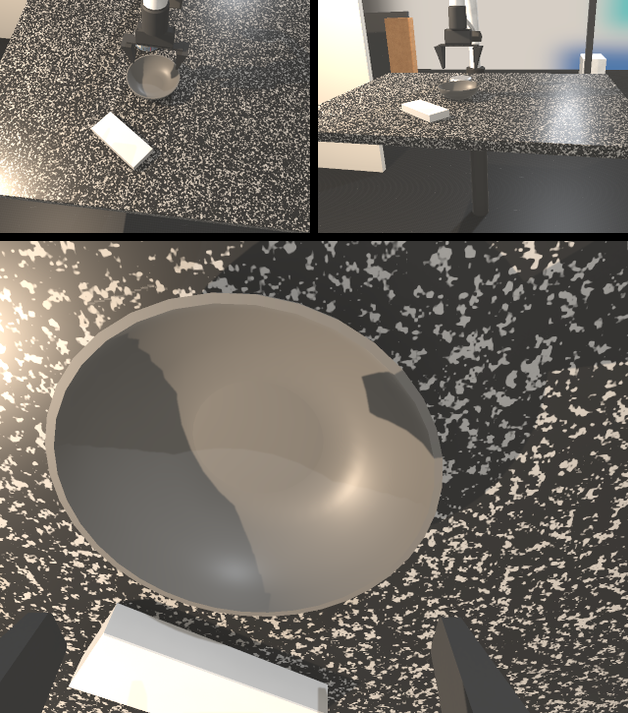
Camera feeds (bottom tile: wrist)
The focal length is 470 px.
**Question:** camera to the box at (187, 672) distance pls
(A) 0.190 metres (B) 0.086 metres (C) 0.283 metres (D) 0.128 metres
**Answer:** (C)

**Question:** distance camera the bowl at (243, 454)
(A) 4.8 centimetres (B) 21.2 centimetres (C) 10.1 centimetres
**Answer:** (B)

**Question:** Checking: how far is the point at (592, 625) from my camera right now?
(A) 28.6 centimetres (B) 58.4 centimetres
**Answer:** (A)

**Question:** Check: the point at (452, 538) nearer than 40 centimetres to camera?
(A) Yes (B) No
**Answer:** (A)

